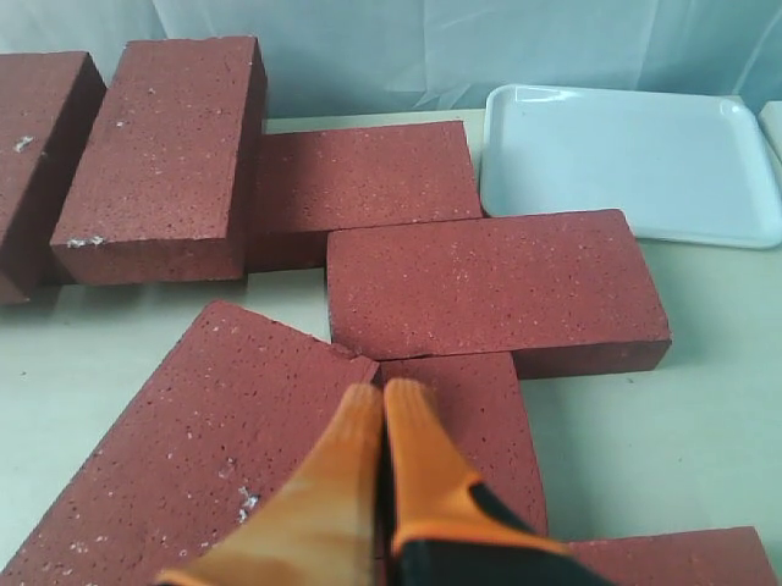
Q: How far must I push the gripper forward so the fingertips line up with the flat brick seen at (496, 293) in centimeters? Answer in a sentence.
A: That'd be 30 centimetres.
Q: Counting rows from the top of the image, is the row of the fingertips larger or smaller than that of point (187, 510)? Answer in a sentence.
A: The row number is smaller for the fingertips.
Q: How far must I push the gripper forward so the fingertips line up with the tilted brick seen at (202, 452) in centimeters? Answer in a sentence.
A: That'd be 17 centimetres.
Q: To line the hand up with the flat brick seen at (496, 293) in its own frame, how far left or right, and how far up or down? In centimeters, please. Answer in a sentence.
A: It's 8 centimetres to the right and 10 centimetres down.
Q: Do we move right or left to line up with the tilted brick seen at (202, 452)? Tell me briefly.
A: Left!
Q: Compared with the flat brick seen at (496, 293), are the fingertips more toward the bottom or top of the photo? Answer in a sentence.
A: The fingertips are closer to the bottom edge than the flat brick seen at (496, 293).
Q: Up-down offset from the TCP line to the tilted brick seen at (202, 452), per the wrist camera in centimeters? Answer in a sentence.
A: Nudge it 13 centimetres down.
